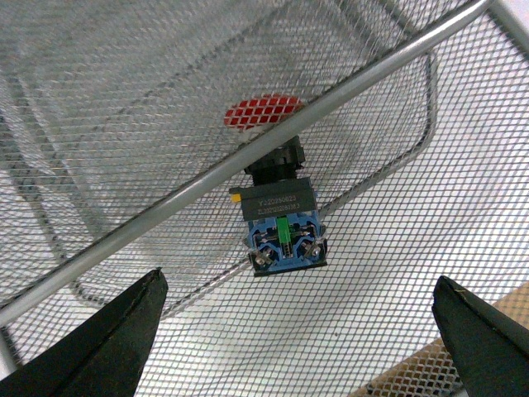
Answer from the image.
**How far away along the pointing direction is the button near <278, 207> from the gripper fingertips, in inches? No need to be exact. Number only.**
2

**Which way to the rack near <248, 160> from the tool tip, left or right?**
left

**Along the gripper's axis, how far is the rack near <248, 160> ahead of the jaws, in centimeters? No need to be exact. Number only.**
3

